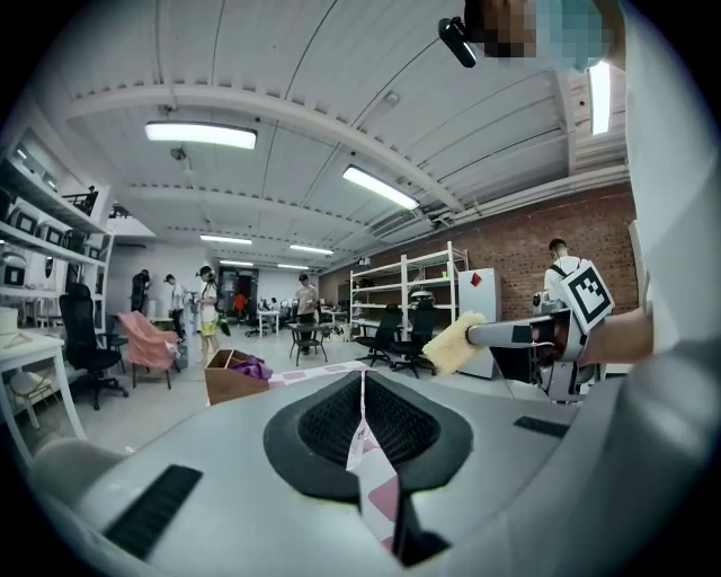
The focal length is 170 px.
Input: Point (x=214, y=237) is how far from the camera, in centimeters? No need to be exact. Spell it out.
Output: three hundred sixteen centimetres
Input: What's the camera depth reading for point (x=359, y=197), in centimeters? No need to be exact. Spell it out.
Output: two hundred eighty-four centimetres
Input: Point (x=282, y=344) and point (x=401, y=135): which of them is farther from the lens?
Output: point (x=282, y=344)
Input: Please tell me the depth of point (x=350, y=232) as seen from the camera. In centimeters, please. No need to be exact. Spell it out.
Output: four hundred thirty-eight centimetres
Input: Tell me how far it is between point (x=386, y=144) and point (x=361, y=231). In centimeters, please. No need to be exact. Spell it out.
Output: two hundred twenty-nine centimetres
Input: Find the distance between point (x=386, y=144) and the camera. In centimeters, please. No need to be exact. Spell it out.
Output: one hundred sixty-eight centimetres
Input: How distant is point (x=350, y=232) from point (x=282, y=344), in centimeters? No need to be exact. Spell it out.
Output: three hundred thirty-six centimetres
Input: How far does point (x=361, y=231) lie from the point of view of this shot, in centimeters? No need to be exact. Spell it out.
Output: three hundred ninety-one centimetres
